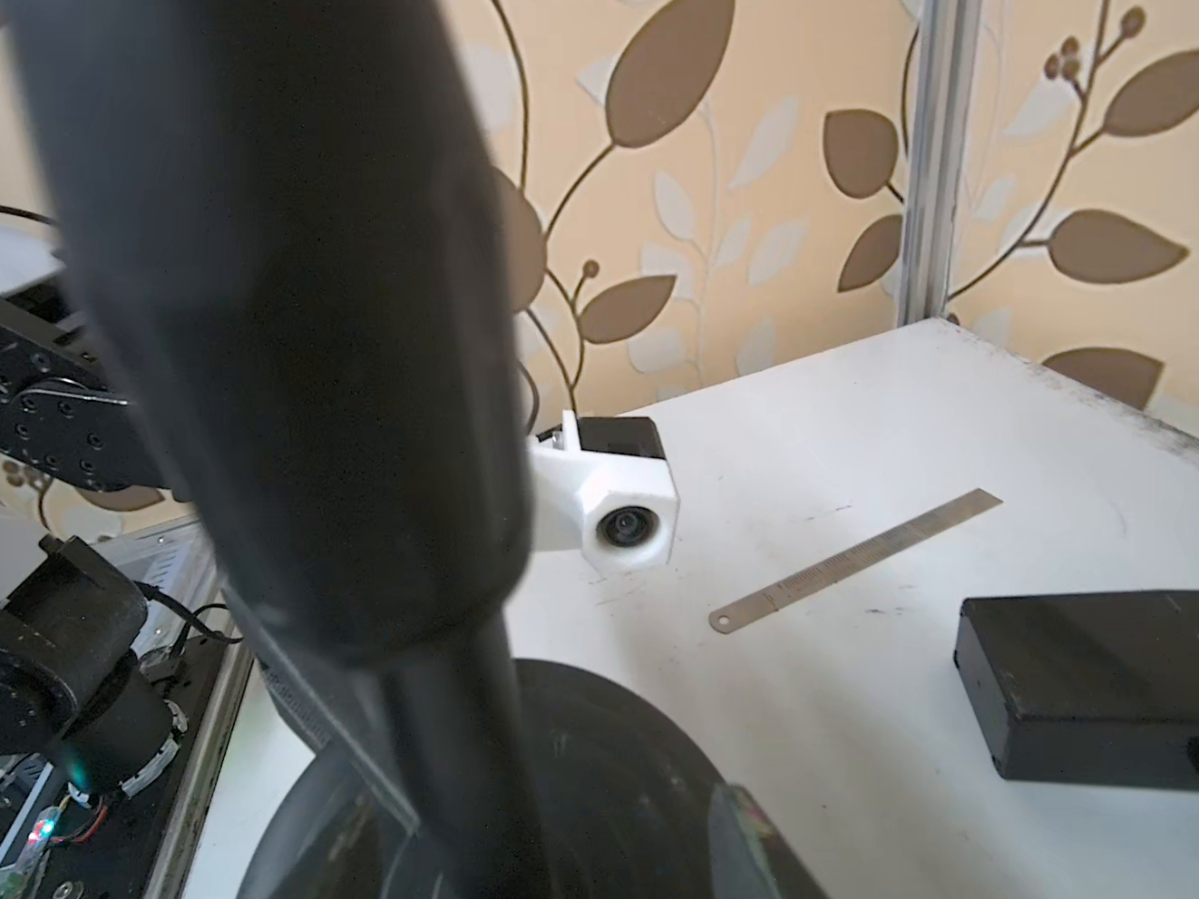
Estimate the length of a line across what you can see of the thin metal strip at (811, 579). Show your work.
Real size ≈ 21.6 cm
Edge pixels: (712, 626), (992, 495)
Apparent size = √((992 − 712)² + (626 − 495)²) = 309 px
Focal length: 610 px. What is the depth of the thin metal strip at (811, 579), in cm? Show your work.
Depth = focal length × real size ÷ apparent size = 610 × 21.6 ÷ 309 = 42.6 cm
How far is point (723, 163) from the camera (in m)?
0.58
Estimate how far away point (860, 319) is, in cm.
68.1
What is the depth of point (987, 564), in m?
0.38
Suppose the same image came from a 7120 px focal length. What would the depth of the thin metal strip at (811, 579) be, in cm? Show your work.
Depth = focal length × real size ÷ apparent size = 7120 × 21.6 ÷ 309 = 497.7 cm
